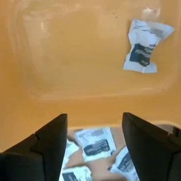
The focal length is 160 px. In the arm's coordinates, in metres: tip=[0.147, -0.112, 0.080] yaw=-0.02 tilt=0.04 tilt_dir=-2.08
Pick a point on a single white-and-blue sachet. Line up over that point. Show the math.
Single white-and-blue sachet: at (144, 44)
Going straight down, the gripper lands at: (89, 79)
Offset right in the picture ~ 0.054 m
Offset up in the picture ~ 0.038 m
Picture right, in the arm's axes = (cos(yaw), sin(yaw)) = (cos(-0.02), sin(-0.02)) = (1.000, -0.020)
Picture up, in the arm's axes = (-sin(yaw), cos(yaw)) = (0.020, 1.000)
Move = offset right * picture right + offset up * picture up = 0.054 * (1.000, -0.020) + 0.038 * (0.020, 1.000) = (0.055, 0.037) m
Goal = tip + move = (0.147, -0.112) + (0.055, 0.037) = (0.202, -0.075) m
Distance to move = sqrt(0.055**2 + 0.037**2) = 0.066 m
Already lined up (within 0.02 m)? 0.066 >= 0.02, so no
